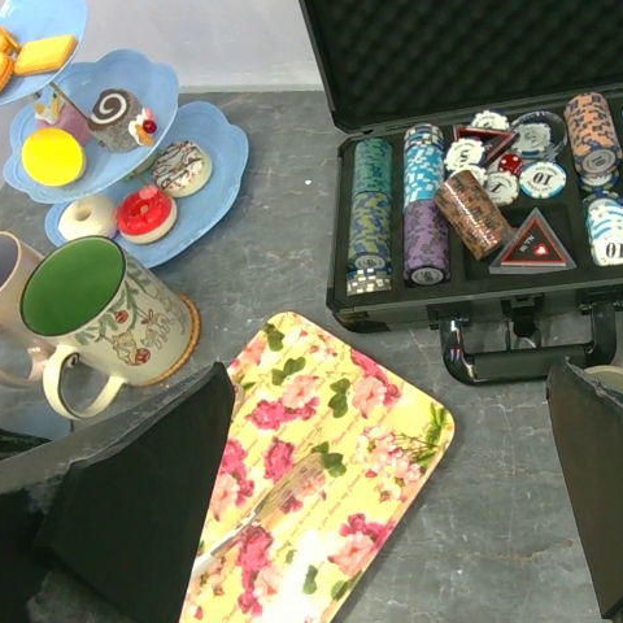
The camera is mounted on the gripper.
### Suppose the wrist-camera picture is spun 180 degrees. Of the green-lined mug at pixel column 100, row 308 or the swirl cake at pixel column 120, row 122, which ends up closer to the image's top?
A. the green-lined mug B. the swirl cake
A.

### Imagine wiping the image blank with a sideways stroke beginning at the right border. Does the swirl cake vanish ahead of the centre point?
A. yes B. no
B.

